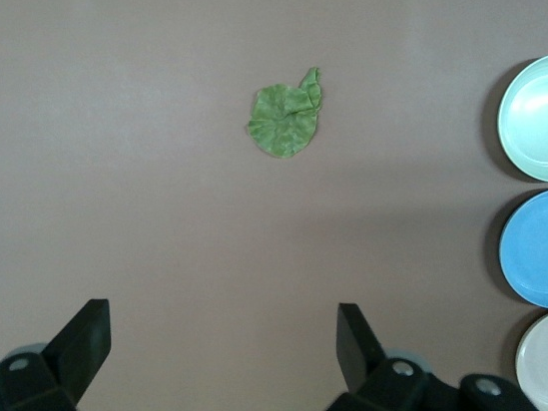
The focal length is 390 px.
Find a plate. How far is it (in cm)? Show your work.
Pixel: (532, 238)
Edges: (532, 198), (532, 302)
Apparent size = 302 − 198 = 104 px
Actual size ≈ 16.4 cm
Distance from the camera = focal length × actual size / apparent size = 390 × 16.4 / 104 = 61.5 cm
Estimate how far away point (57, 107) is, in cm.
61.8
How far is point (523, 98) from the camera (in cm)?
59.7
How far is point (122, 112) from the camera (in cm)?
61.7
